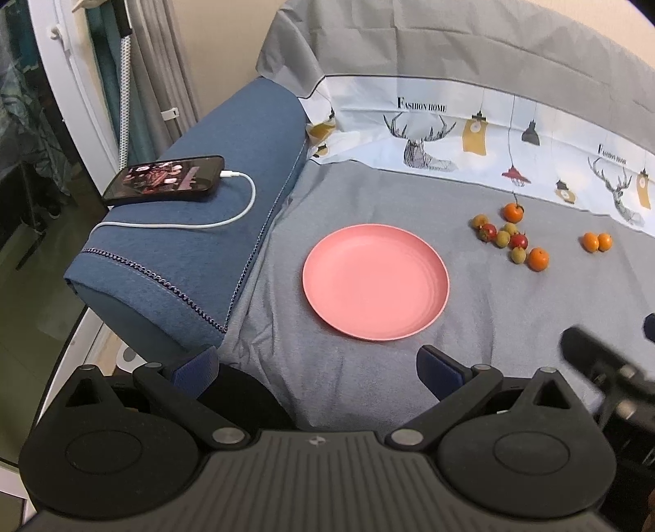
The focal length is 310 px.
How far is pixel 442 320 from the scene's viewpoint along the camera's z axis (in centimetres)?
37.6

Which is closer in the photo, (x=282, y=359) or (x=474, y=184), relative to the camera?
(x=282, y=359)

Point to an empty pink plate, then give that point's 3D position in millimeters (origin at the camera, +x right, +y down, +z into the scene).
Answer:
(376, 281), at (78, 10, 419)

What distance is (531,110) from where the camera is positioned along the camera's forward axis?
1.798 ft

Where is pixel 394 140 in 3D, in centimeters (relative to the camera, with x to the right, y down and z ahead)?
(17.5, -31.5, 65.7)

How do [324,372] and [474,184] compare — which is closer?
[324,372]

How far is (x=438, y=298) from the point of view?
1.249ft

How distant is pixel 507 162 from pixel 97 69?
114.1 centimetres

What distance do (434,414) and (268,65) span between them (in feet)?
2.634

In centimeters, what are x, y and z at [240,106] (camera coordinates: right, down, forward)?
(-15.3, -32.3, 51.2)

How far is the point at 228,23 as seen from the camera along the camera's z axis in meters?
0.689

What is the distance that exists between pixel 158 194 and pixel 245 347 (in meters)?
0.210

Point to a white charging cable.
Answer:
(224, 222)

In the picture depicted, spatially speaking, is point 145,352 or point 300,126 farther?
point 300,126

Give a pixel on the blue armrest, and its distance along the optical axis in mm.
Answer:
[197, 244], 307 mm

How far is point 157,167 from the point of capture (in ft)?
1.131

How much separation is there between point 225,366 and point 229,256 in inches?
5.20

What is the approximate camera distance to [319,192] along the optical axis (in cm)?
54.7

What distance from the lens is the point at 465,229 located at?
1.596 ft

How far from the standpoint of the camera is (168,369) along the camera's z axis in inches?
3.82

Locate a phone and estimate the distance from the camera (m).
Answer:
(164, 179), 0.328 m
